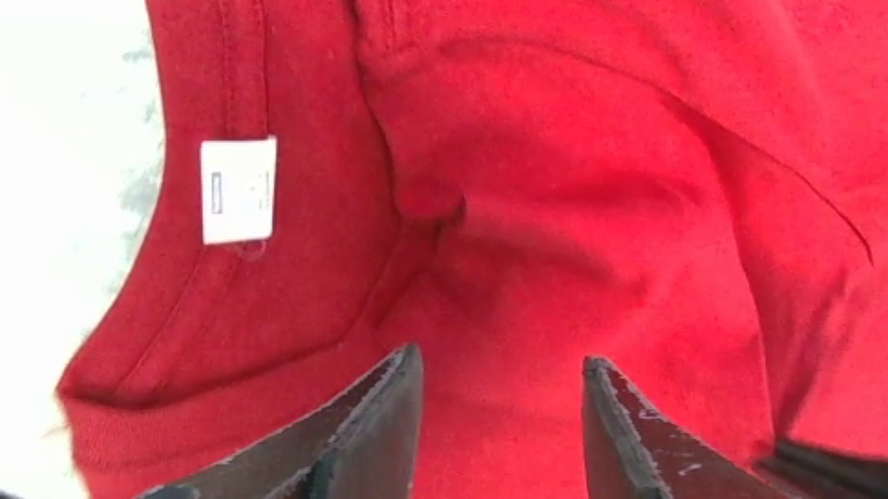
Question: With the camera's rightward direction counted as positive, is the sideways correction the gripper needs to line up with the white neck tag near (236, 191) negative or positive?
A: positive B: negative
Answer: B

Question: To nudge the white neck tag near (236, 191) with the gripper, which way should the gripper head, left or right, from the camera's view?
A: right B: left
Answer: B

